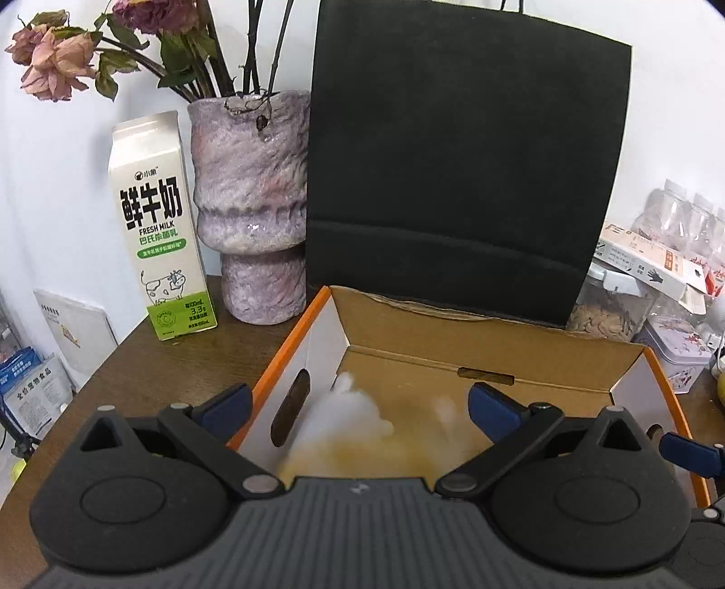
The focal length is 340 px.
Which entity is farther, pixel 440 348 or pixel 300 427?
pixel 440 348

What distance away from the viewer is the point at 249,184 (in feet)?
0.85

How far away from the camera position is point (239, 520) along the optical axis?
47 millimetres

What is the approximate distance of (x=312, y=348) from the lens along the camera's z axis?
0.859ft

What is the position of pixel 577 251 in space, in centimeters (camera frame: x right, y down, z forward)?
(18.0, -4.1, 23.7)

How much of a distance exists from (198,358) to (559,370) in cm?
35.7

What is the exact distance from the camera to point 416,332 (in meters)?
0.30

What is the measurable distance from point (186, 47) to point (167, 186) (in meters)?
0.12

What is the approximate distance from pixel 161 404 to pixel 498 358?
0.31m

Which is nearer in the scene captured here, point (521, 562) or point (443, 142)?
point (521, 562)

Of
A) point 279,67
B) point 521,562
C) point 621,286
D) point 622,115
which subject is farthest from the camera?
point 279,67

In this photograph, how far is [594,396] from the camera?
277 millimetres

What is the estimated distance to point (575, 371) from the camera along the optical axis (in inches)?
10.88

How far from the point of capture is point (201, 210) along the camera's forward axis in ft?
0.93

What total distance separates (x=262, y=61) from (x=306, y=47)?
0.06 metres

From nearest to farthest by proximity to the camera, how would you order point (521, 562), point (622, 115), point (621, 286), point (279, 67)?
point (521, 562) < point (622, 115) < point (621, 286) < point (279, 67)

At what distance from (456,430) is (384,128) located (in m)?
0.25

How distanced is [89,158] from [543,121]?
65.3 cm

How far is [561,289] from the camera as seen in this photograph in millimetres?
258

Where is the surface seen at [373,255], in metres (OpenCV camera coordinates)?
(0.011, -0.040, 0.288)

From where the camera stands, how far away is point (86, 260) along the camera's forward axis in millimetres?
536

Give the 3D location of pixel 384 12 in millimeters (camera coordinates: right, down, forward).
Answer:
(18, -215, 183)
